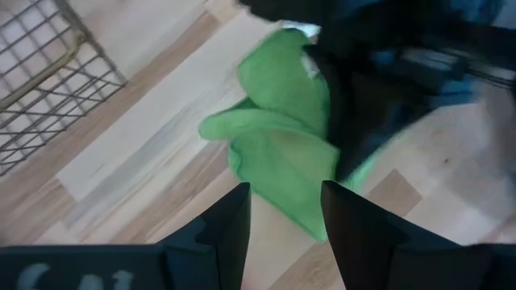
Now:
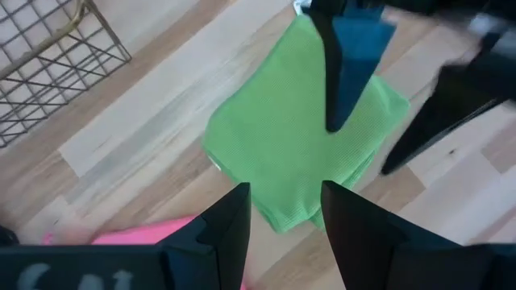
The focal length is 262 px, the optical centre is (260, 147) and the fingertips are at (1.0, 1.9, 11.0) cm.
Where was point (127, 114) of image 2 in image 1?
[124, 137]
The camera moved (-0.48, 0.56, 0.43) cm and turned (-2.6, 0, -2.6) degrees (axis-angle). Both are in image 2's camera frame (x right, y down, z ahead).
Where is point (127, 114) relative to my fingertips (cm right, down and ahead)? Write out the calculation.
Same point in image 1: (124, 137)
Lens distortion: small
Without the rotation = (124, 137) rotated by (2.6, 0, 2.6) degrees = (124, 119)
Disparity in y = 119 - 114 = 5 px, too small to triangulate
Depth by eye ≈ 30.3 cm
Right of the camera = (x - centre x) × depth / focal length = (127 - 260) × 30.3 / 262 = -15.4 cm
Down from the camera = (y - centre y) × depth / focal length = (114 - 147) × 30.3 / 262 = -3.8 cm
Offset = (right, down, depth) - fingertips = (-15.4, -3.8, 30.3) - (1.0, 1.9, 11.0) = (-16.4, -5.7, 19.3) cm
Between the fingers? no
